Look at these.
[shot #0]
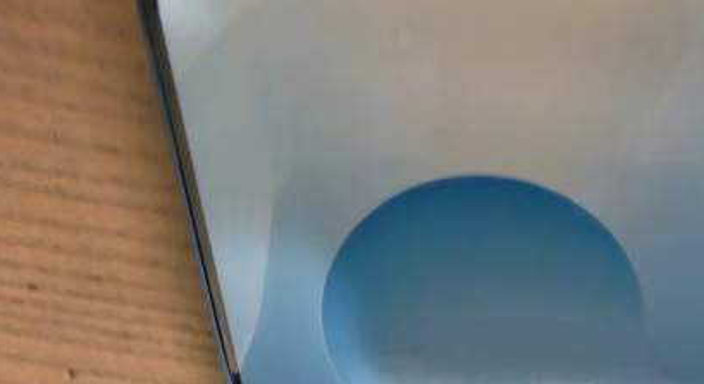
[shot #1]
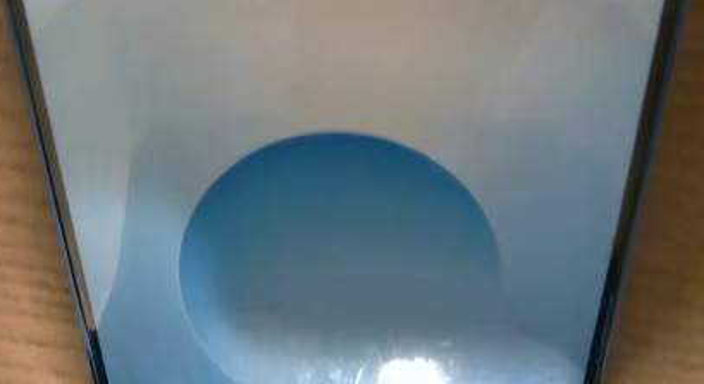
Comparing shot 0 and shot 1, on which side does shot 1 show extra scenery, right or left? right
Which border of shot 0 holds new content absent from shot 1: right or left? left
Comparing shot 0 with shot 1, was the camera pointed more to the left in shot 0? yes
